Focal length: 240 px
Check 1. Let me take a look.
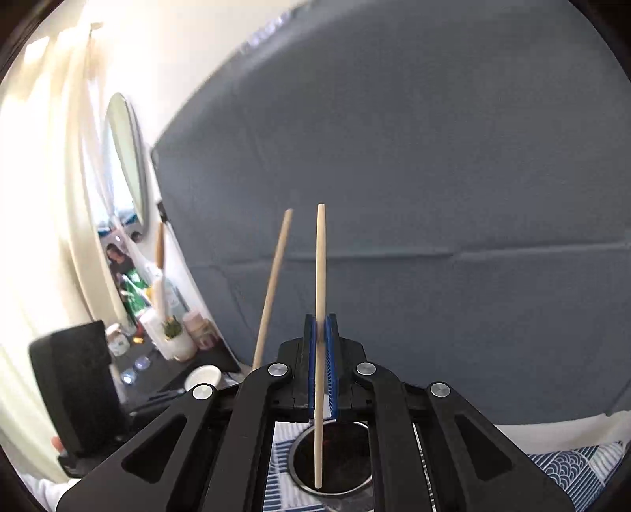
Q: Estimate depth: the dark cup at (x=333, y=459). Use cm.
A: 22.5 cm
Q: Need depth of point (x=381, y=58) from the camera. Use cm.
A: 15.1 cm
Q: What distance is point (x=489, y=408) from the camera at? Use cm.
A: 23.5 cm
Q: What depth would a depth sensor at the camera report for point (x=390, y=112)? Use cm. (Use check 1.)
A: 17.5 cm
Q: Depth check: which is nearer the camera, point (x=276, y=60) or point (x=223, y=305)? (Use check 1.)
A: point (x=276, y=60)
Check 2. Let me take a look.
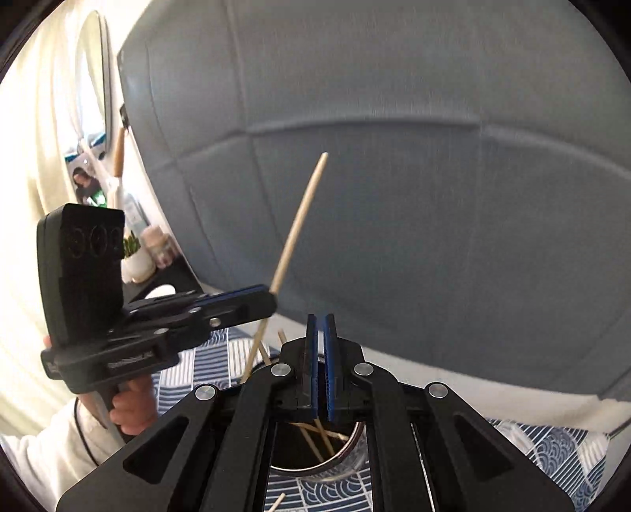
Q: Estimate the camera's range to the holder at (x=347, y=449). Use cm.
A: 12.3 cm
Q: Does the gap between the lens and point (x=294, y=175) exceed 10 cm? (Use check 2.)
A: yep
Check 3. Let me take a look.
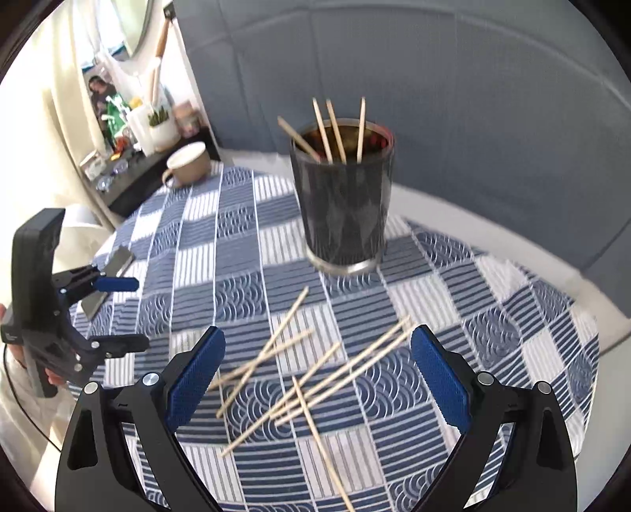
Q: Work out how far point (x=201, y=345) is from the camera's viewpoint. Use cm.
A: 9.2 cm
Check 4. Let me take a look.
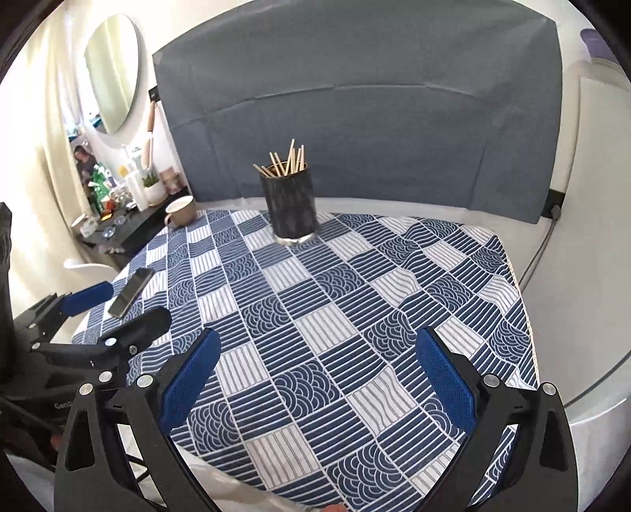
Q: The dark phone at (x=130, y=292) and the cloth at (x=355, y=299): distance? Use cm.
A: 53.0 cm
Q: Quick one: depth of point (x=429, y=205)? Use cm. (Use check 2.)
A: 16.7 cm
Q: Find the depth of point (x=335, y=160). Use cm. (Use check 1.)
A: 22.6 cm
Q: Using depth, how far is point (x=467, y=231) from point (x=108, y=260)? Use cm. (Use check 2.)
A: 27.3 cm
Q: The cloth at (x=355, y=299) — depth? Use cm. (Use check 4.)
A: 40.4 cm
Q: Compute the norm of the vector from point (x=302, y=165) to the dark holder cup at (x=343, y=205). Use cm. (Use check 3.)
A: 5.4 cm
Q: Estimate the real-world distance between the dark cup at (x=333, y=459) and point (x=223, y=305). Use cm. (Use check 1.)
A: 40.2 cm
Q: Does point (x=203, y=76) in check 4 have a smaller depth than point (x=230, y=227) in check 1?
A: nope
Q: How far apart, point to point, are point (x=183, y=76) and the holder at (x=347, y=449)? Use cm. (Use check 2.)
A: 40.9 cm
